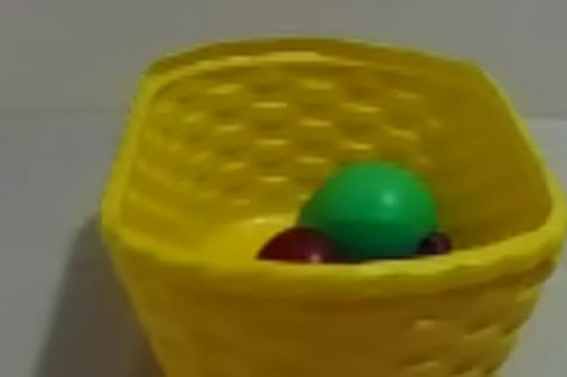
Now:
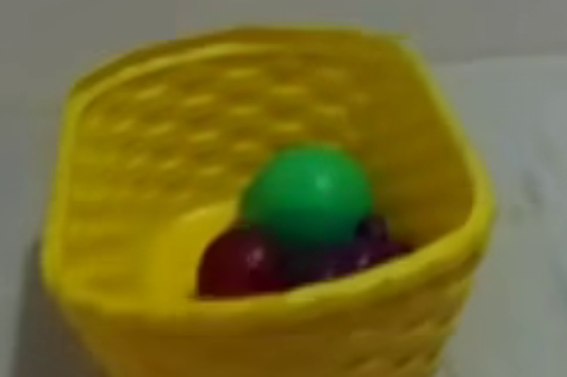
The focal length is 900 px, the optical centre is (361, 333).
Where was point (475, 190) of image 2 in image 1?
[552, 203]
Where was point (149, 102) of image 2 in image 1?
[221, 99]
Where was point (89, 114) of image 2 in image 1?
[161, 98]
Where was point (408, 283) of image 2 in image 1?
[479, 275]
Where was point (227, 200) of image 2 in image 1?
[287, 211]
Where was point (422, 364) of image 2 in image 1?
[479, 376]
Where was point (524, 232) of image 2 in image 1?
out of view
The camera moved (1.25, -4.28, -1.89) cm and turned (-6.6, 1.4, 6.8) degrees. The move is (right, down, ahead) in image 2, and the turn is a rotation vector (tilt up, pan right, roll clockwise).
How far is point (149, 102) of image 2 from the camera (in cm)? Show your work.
Same point in image 1: (221, 99)
Lens distortion: too large to triangulate
Estimated depth ≈ 46.9 cm
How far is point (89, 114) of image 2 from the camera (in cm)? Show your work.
Same point in image 1: (161, 98)
Lens distortion: too large to triangulate
Estimated depth ≈ 43.1 cm
